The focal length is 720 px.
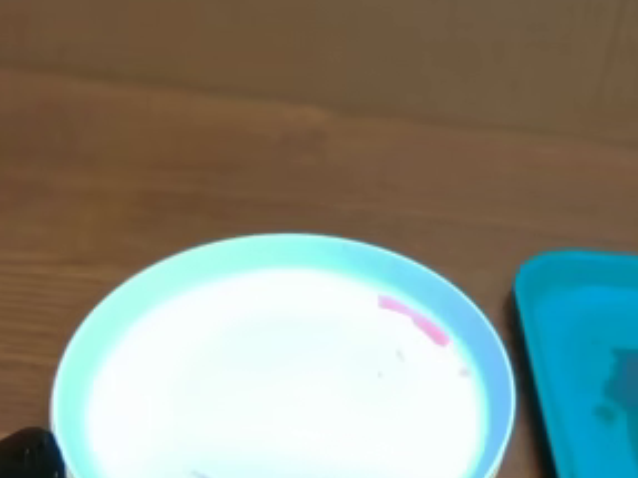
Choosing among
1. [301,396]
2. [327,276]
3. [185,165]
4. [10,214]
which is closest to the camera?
[301,396]

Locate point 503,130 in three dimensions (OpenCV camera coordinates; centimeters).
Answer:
(15.7, -9.2, 59.6)

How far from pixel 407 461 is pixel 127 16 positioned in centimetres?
45.5

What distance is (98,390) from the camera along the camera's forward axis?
30.5cm

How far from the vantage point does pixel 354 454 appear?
293 mm

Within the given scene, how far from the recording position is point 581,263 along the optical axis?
407 millimetres

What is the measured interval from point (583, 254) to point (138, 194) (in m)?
0.28

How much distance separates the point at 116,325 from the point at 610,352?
9.45 inches

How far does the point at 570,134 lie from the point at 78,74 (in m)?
0.42

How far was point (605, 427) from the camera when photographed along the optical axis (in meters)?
0.32

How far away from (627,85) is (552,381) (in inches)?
13.43

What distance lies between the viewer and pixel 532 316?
0.37 metres

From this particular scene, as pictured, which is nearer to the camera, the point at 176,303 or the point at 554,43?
the point at 176,303

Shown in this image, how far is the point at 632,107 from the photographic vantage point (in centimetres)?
58.4

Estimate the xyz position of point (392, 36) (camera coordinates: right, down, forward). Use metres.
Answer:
(0.061, -0.165, 0.581)

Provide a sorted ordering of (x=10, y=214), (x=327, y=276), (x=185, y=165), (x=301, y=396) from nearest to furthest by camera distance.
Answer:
(x=301, y=396)
(x=327, y=276)
(x=10, y=214)
(x=185, y=165)

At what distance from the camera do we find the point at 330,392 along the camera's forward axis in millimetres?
321

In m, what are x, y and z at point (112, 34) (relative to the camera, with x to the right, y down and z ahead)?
(-0.167, -0.168, 0.613)

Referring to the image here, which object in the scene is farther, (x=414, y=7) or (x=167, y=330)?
(x=414, y=7)

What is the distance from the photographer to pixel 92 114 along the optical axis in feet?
1.85

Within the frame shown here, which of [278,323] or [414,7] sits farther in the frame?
[414,7]

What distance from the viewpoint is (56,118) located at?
552 mm

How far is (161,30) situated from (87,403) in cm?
38.9
